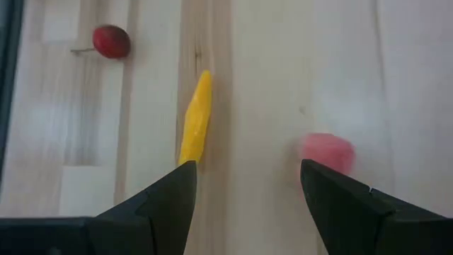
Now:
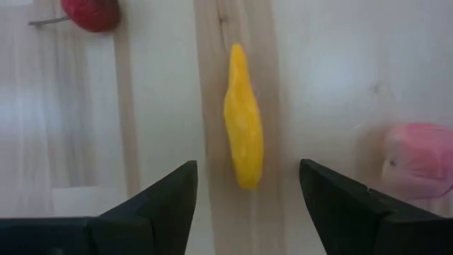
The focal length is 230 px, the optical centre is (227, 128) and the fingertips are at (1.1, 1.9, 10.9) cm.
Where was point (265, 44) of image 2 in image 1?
[225, 73]
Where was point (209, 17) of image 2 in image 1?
[188, 52]
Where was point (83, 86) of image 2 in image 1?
[98, 96]
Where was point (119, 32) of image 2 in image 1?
[128, 60]
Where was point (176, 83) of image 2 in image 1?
[161, 98]
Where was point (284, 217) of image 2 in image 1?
[227, 204]
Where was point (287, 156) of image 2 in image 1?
[232, 154]
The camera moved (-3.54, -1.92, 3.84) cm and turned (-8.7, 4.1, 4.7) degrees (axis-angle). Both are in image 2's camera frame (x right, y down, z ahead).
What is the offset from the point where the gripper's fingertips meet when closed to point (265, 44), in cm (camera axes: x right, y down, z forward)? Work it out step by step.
Same point in image 1: (225, 73)
Lens distortion: small
Without the rotation = (225, 73) rotated by (8.7, -4.1, -4.7) degrees = (202, 35)
Shift in x = 202 - 265 = -63 px
Pixels from centre = 202 - 227 = -25 px
Depth = (focal length * move right - pixels from centre * move ahead) / shift = (230 * (-3.54) - (-25) * 3.84) / (-63) = (-814.2 - (-96)) / (-63) = -718.2 / (-63) = 11.4 cm
Right of the camera = (x - centre x) * depth / focal length = (265 - 227) * 11.4 / 230 = 1.9 cm
Down from the camera = (y - centre y) * depth / focal length = (44 - 128) * 11.4 / 230 = -4.2 cm
Offset = (right, down, depth) - fingertips = (1.9, -4.2, 11.4) - (1.1, 1.9, 10.9) = (0.8, -6.1, 0.5) cm
If I closed now, would that point be between the fingertips? no
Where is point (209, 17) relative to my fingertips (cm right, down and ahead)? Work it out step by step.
Same point in image 1: (188, 52)
Lens distortion: small
Without the rotation = (188, 52) rotated by (8.7, -4.1, -4.7) degrees = (160, 14)
Shift in x = 160 - 209 = -49 px
Pixels from centre = 160 - 227 = -67 px
Depth = (focal length * move right - pixels from centre * move ahead) / shift = (230 * (-3.54) - (-67) * 3.84) / (-49) = (-814.2 - (-257.28)) / (-49) = -556.92 / (-49) = 11.4 cm
Right of the camera = (x - centre x) * depth / focal length = (209 - 227) * 11.4 / 230 = -0.9 cm
Down from the camera = (y - centre y) * depth / focal length = (17 - 128) * 11.4 / 230 = -5.5 cm
Offset = (right, down, depth) - fingertips = (-0.9, -5.5, 11.4) - (1.1, 1.9, 10.9) = (-2.0, -7.4, 0.5) cm
If I closed now, would that point be between the fingertips? no
